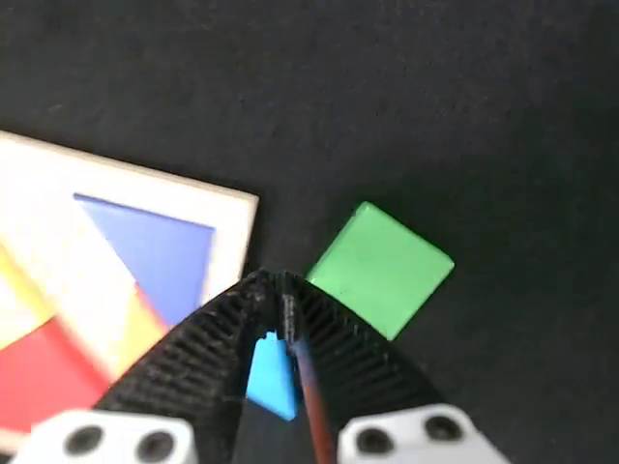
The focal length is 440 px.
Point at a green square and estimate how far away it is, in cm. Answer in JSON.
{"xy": [381, 270], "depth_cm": 14.1}
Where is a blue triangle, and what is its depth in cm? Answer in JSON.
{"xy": [164, 250], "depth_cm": 14.8}
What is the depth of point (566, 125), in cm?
13.6
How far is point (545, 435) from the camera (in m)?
0.171
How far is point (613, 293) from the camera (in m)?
0.152
